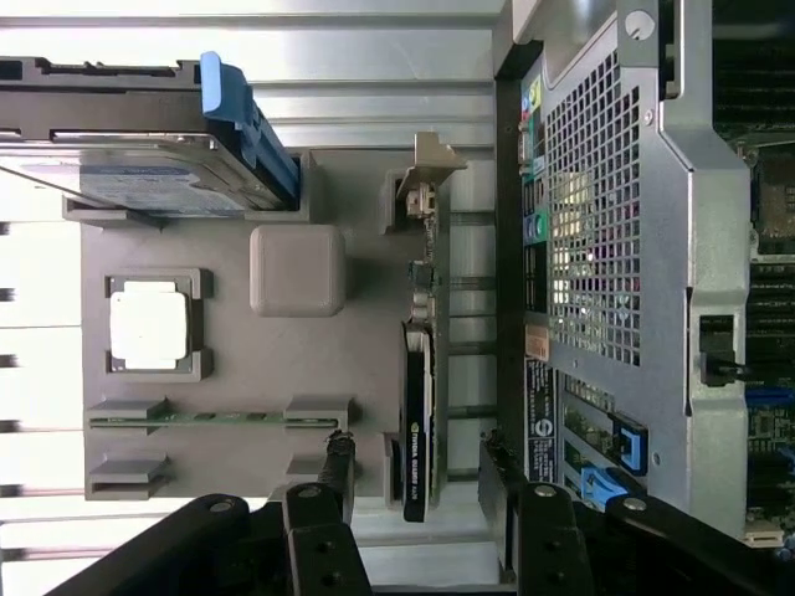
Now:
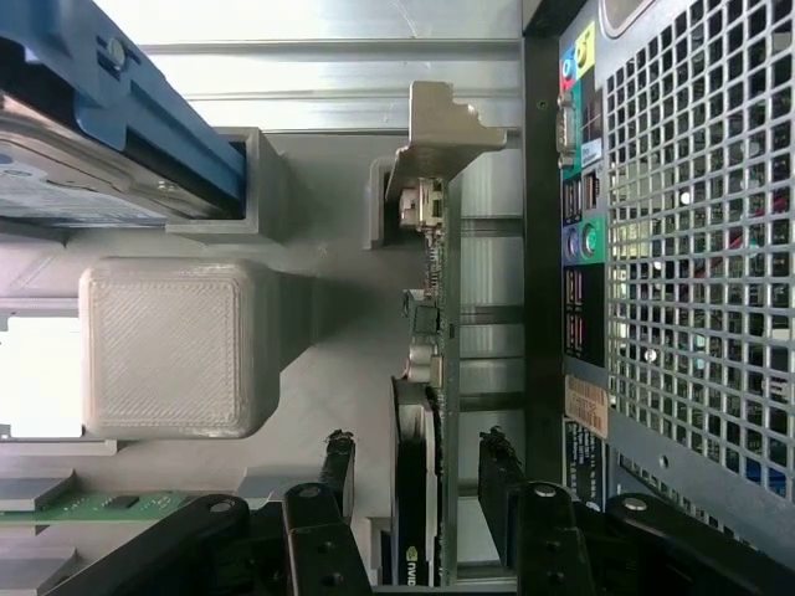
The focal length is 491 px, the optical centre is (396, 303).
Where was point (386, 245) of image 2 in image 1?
[396, 231]
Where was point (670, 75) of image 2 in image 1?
[581, 115]
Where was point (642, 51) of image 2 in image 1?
[566, 99]
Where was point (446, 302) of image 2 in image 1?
[438, 264]
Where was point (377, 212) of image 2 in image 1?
[390, 207]
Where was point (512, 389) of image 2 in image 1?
[487, 338]
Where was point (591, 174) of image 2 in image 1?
[539, 180]
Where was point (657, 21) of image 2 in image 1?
[574, 80]
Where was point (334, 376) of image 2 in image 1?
[357, 328]
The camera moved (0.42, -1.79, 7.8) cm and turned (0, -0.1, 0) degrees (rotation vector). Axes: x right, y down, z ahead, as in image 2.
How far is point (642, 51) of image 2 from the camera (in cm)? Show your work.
Match in image 1: (566, 99)
Lens distortion: small
With the camera's turn undone = (566, 99) rotated by (0, 0.1, 0) degrees = (567, 99)
Disparity in x = 567 − 642 = -75 px
Pixels from centre = 567 − 396 = 171 px
Depth = (focal length × move right − pixels from centre × move ahead) ÷ disparity = (491 × 0.42 − 171 × 7.8) ÷ (-75) = (206.22 − 1333.8) ÷ (-75) = -1127.58 ÷ (-75) = 15.0 cm
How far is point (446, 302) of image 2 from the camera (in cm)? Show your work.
Match in image 1: (438, 264)
Lens distortion: small
With the camera's turn undone = (438, 264) rotated by (0, 0.1, 0) degrees = (439, 264)
Disparity in y = 264 − 302 = -38 px
Pixels from centre = 264 − 303 = -39 px
Depth = (focal length × move down − pixels from centre × move ahead) ÷ disparity = (491 × (-1.79) − (-39) × 7.8) ÷ (-38) = (-878.89 − (-304.2)) ÷ (-38) = -574.69 ÷ (-38) = 15.1 cm
